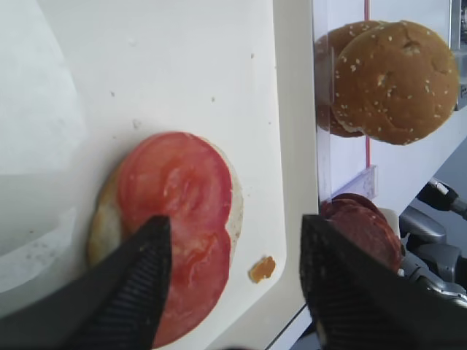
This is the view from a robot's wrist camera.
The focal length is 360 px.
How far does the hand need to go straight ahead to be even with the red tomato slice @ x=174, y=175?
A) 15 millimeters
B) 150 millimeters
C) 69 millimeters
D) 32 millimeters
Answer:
D
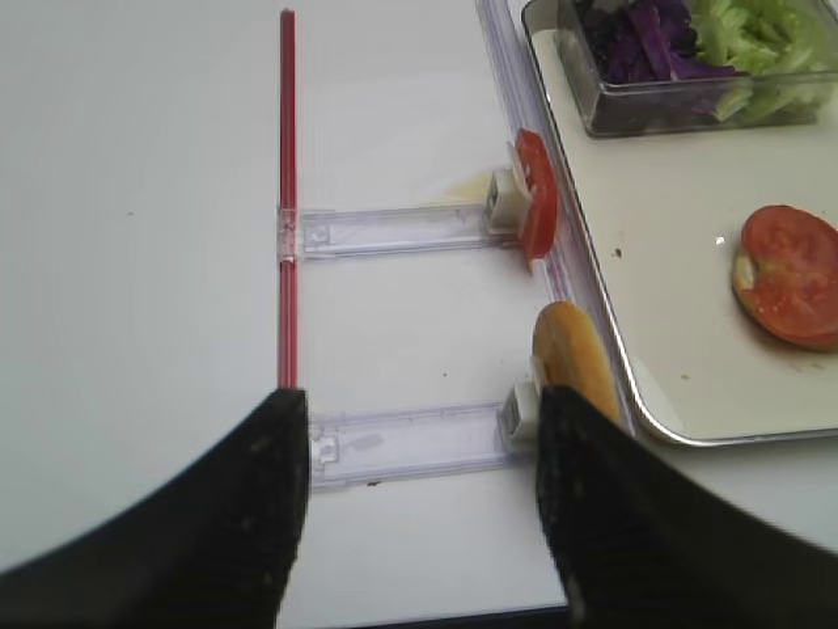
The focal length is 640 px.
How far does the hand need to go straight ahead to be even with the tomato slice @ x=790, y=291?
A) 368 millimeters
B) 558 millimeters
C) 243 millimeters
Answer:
C
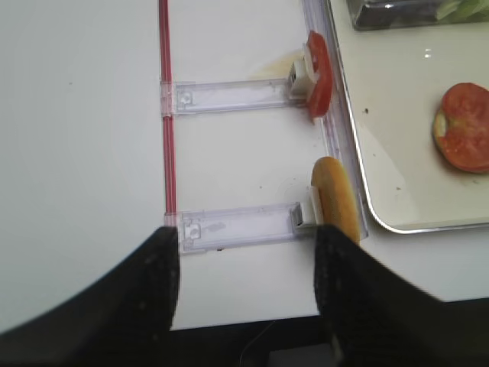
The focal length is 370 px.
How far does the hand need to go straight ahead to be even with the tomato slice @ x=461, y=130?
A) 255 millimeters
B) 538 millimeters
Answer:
A
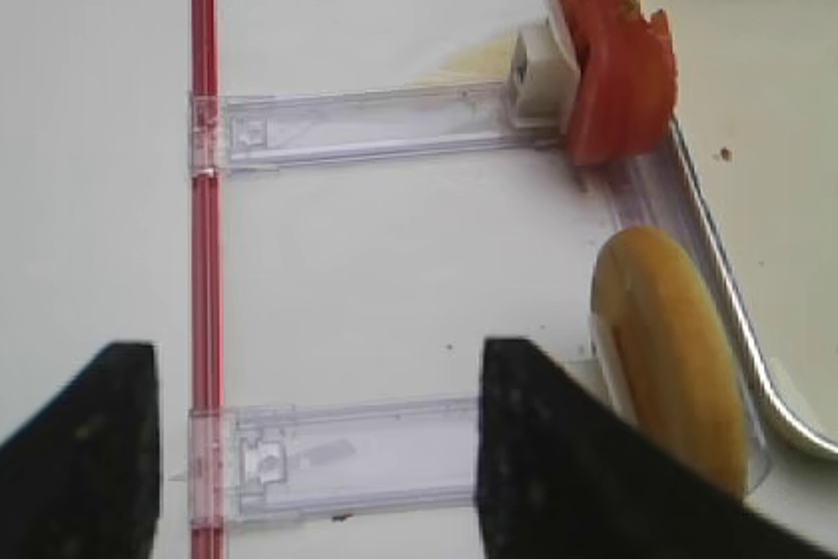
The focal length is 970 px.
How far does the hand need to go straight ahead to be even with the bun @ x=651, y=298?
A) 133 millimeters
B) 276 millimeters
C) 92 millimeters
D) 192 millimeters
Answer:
A
